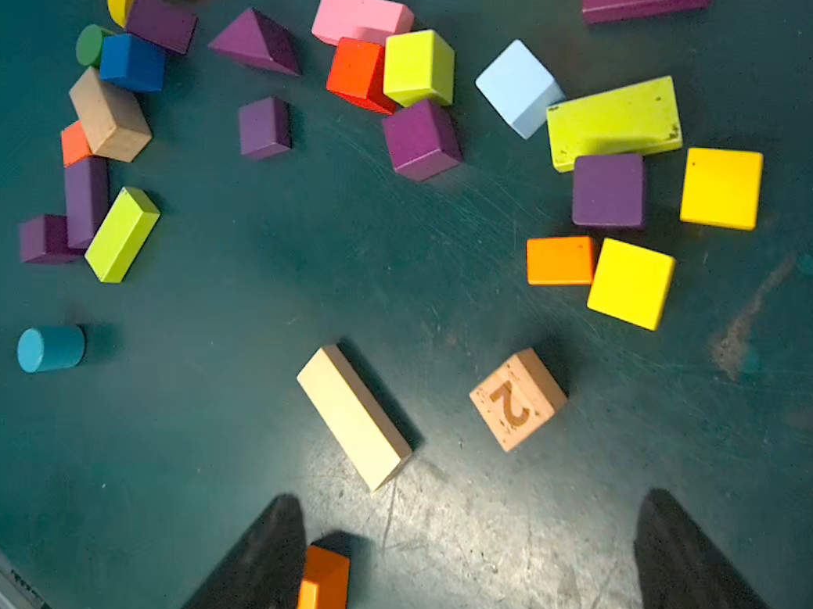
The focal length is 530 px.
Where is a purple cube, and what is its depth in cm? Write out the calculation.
Pixel: (419, 127)
Edge pixels: (389, 154), (452, 128)
Size in pixels = sqrt((452 - 389)^2 + (154 - 128)^2) = 68 px
Actual size ≈ 3.6 cm
Depth = focal length * actual size / size in pixels = 530 * 3.6 / 68 = 28.1 cm
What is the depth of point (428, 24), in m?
0.315
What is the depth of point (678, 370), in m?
0.241
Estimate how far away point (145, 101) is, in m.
0.408
